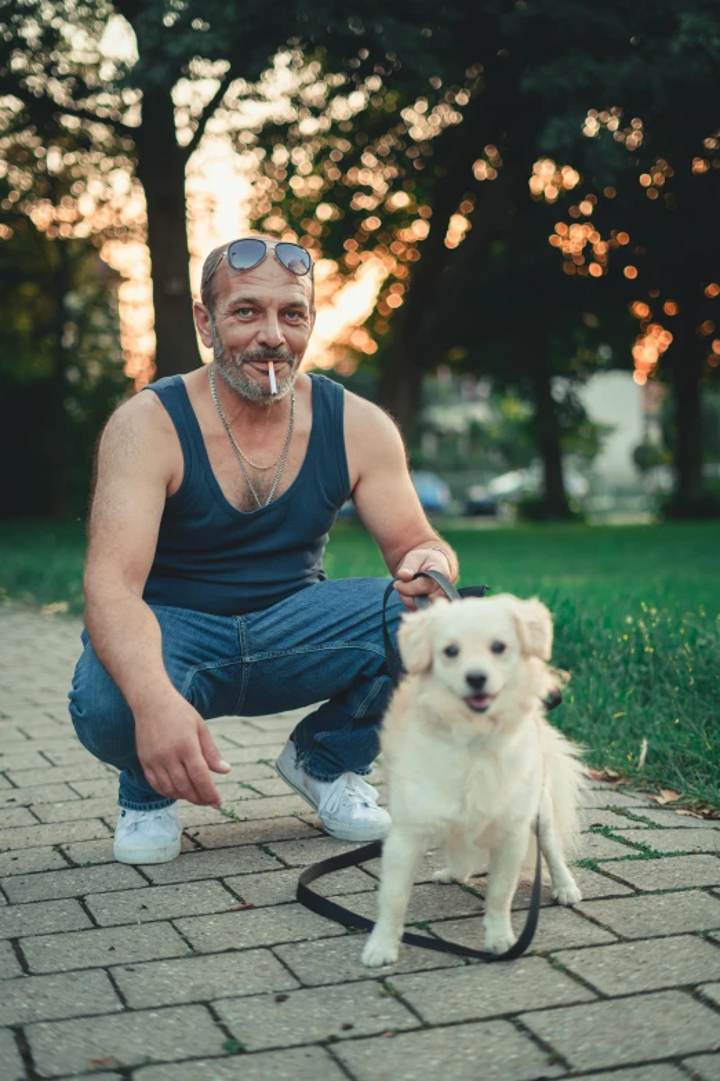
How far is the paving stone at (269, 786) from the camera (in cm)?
457.6
